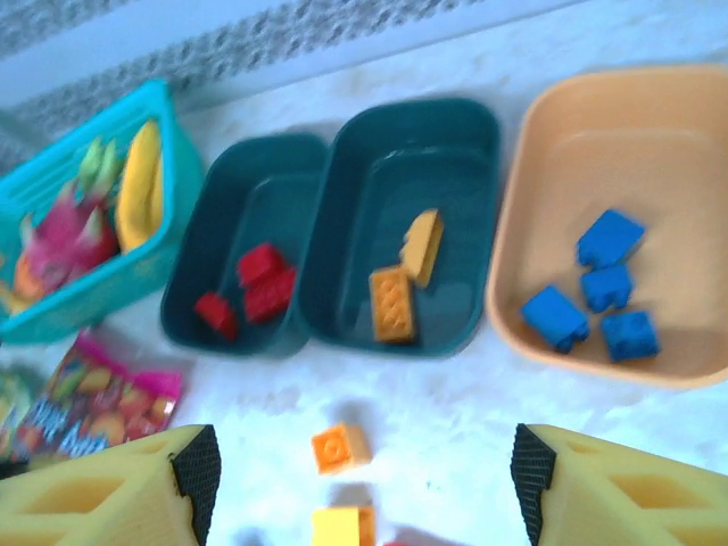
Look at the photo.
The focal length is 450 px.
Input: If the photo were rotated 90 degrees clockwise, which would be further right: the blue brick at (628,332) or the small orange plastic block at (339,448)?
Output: the blue brick
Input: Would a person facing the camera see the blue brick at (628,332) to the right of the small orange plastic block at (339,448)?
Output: no
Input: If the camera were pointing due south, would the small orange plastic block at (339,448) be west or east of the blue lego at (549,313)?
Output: east
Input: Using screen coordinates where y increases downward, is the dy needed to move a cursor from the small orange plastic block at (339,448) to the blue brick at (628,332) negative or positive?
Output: negative
